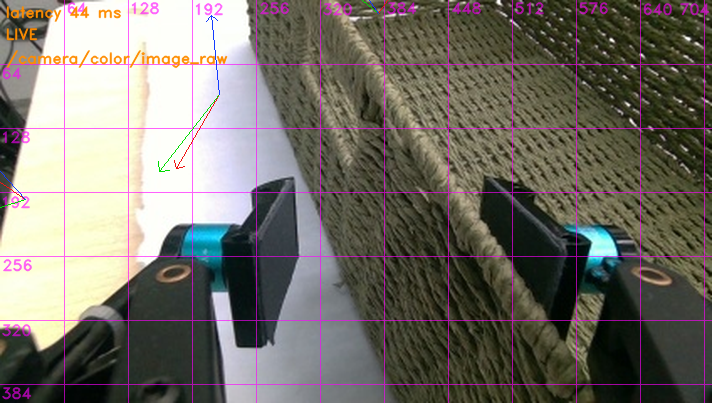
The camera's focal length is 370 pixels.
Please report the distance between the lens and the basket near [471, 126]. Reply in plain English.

From the lens, the basket near [471, 126] is about 0.270 m away.

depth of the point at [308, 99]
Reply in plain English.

Along the camera's viewing axis, the point at [308, 99] is 0.195 m out.

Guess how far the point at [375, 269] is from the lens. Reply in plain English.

The point at [375, 269] sits 0.155 m from the camera.

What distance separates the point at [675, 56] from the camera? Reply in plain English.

The point at [675, 56] sits 0.258 m from the camera.

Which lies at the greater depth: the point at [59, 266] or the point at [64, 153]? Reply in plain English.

Seen from the camera, of the point at [59, 266] and the point at [64, 153] the further one is the point at [64, 153].

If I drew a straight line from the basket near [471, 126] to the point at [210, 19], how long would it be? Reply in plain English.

The 3D distance between the basket near [471, 126] and the point at [210, 19] comes to 0.275 m.

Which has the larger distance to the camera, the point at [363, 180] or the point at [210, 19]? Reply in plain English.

Checking the point at [363, 180] against the point at [210, 19], the farther from the camera turns out to be the point at [210, 19].

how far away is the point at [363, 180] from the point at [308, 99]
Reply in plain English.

From the point at [308, 99] to the point at [363, 180] it is 0.079 m.

